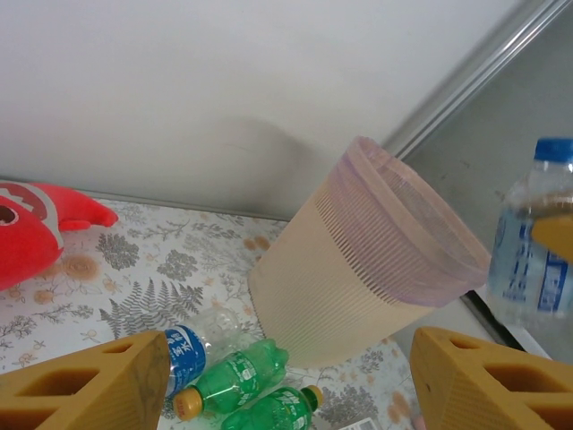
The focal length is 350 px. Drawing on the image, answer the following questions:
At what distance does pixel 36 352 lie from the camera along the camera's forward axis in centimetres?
34.6

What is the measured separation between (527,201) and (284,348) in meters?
0.378

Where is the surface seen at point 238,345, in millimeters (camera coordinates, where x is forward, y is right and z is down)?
(510, -64, 189)

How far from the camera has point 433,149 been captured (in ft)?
2.900

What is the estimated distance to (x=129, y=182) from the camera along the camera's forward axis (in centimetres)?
61.4

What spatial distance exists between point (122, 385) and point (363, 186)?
405 millimetres

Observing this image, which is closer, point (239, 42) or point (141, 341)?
point (141, 341)

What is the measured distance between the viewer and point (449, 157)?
33.74 inches

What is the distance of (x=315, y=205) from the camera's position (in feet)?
1.681

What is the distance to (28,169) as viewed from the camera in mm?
507

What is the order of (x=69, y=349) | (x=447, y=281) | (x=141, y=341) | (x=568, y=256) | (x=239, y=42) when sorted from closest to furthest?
1. (x=141, y=341)
2. (x=568, y=256)
3. (x=69, y=349)
4. (x=447, y=281)
5. (x=239, y=42)

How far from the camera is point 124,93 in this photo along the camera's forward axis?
0.490 meters

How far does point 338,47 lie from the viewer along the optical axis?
0.606 metres

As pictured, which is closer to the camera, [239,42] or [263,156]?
[239,42]

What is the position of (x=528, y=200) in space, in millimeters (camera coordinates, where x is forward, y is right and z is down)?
(288, 203, -12)

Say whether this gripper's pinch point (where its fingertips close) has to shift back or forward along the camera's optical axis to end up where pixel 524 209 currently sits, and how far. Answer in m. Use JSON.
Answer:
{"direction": "forward", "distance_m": 0.198}

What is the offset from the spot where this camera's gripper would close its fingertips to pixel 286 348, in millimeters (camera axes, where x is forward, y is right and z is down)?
(435, 3, 164)

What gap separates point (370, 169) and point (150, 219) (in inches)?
14.00

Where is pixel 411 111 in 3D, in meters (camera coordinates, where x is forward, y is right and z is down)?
(0.859, 0.315, -0.254)

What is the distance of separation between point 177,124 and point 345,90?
13.15 inches

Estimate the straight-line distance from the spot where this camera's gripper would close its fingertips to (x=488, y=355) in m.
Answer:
0.046

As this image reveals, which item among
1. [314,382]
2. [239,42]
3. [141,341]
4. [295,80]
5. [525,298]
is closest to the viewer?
[141,341]

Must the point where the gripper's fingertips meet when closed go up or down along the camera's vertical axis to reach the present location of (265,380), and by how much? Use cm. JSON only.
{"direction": "down", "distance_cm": 16.8}

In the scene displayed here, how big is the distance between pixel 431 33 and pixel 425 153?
0.297 m

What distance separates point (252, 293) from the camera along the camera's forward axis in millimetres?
595

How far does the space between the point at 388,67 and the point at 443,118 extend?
0.726ft

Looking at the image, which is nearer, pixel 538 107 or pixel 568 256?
pixel 568 256
